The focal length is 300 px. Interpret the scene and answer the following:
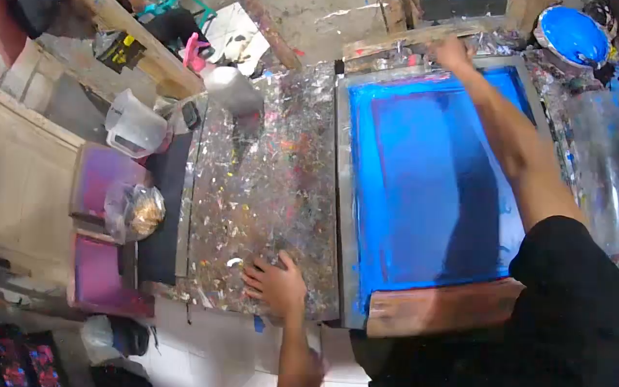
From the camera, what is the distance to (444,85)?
22.07 inches

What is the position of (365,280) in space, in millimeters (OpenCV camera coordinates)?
(102, 167, 543)

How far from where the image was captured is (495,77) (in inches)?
20.12

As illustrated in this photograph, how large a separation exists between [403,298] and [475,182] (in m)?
0.26

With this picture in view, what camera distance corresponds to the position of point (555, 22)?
1.461ft

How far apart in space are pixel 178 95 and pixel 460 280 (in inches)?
36.85

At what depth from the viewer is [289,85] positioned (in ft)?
2.45

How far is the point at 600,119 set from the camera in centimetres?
36.3

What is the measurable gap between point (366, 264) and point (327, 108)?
1.203 feet

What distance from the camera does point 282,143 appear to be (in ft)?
2.31

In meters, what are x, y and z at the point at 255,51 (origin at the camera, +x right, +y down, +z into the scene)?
(-0.366, -0.878, 1.704)

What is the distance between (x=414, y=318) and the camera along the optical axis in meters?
0.44

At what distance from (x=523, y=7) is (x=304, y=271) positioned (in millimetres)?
897

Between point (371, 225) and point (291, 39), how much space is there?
0.53m

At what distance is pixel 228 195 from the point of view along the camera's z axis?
72.7cm

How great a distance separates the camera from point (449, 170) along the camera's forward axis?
1.760 feet

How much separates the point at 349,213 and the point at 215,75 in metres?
0.44

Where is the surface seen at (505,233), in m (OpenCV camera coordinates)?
(0.360, 0.083, 0.467)
